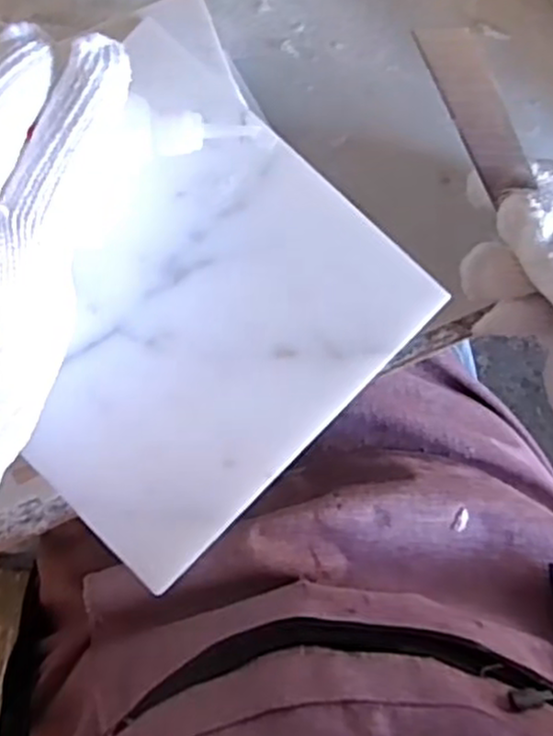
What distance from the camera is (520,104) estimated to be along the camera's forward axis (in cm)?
31.4

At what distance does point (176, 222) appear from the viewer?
254 mm

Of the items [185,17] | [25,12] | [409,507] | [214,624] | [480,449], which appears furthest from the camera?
[480,449]

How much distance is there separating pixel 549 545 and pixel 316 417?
20.8 centimetres

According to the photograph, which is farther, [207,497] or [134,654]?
[134,654]

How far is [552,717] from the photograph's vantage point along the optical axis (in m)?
0.34

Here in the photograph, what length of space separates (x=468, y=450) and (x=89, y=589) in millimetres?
231

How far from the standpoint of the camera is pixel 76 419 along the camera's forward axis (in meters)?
0.27

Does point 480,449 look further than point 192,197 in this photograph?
Yes

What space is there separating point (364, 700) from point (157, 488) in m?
0.12

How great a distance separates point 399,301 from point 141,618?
0.733 ft

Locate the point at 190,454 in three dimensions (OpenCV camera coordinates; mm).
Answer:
(-32, 30, 267)

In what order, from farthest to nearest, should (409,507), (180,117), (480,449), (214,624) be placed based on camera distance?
(480,449) > (409,507) > (214,624) > (180,117)

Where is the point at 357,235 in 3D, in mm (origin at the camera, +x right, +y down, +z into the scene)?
(29, -49, 257)

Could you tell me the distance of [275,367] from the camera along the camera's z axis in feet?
0.87

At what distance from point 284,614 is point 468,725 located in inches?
3.37

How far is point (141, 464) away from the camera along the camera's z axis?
268mm

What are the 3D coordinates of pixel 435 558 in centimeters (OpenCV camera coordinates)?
(8.3, 9.7, 40.9)

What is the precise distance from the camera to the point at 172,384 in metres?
0.27

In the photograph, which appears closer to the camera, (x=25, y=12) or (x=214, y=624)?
(x=25, y=12)

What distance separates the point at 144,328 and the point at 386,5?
0.18m

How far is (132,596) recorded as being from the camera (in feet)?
1.22

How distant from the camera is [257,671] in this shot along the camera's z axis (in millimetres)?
328
